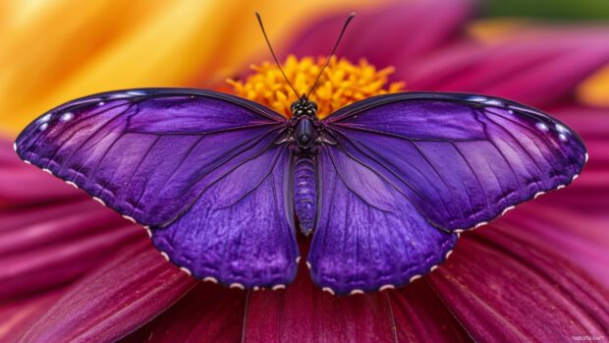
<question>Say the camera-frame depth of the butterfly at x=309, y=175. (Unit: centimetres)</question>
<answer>Looks like 19.0 cm.</answer>
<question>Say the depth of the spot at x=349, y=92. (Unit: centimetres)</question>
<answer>Looks like 22.2 cm.</answer>
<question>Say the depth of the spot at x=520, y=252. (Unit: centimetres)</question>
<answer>Looks like 20.5 cm.</answer>
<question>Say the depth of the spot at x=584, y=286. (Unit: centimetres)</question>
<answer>Looks like 20.0 cm.</answer>
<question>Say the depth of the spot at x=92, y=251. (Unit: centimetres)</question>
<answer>Looks like 21.6 cm.</answer>
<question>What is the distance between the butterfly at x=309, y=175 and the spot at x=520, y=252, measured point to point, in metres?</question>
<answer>About 0.044 m.</answer>
